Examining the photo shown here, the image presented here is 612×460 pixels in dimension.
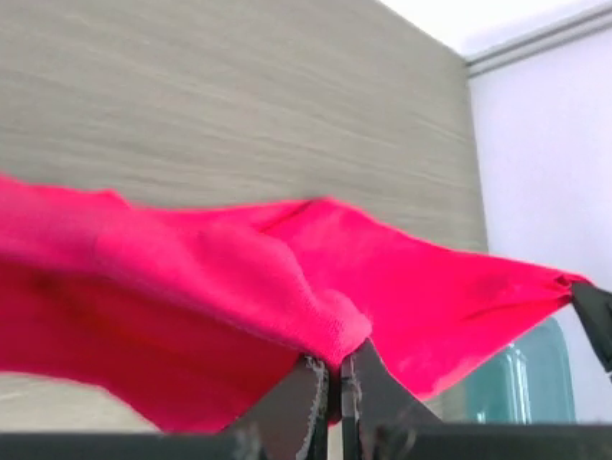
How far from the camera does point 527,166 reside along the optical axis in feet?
2.925

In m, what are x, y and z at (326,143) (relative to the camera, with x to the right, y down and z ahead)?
(0.023, -0.091, 0.599)

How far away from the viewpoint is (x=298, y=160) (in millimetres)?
561

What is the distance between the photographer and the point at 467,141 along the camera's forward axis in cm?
87.2

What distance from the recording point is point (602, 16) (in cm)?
81.8

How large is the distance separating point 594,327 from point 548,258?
386 mm

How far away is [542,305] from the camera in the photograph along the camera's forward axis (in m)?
0.517

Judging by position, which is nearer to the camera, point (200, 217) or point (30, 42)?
point (30, 42)

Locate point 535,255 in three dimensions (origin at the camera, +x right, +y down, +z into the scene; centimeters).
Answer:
(36.6, 4.0, 87.3)

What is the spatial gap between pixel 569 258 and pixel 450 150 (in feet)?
0.825

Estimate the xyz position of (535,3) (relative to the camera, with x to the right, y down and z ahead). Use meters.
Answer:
(0.336, -0.332, 0.815)

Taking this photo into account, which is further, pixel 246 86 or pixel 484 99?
pixel 484 99

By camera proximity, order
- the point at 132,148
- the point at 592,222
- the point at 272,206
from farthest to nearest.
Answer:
the point at 592,222 → the point at 272,206 → the point at 132,148

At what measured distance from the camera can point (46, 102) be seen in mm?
385

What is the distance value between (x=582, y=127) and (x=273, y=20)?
20.86 inches

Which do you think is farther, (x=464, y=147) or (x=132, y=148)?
(x=464, y=147)

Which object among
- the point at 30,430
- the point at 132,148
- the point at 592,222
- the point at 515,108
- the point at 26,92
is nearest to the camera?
the point at 30,430

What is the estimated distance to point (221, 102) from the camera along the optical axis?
1.638ft

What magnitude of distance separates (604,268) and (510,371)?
21.1cm

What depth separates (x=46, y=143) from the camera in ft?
1.246

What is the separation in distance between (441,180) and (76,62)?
514 millimetres

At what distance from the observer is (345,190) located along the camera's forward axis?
0.611 meters

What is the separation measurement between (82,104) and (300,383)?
36.0 cm
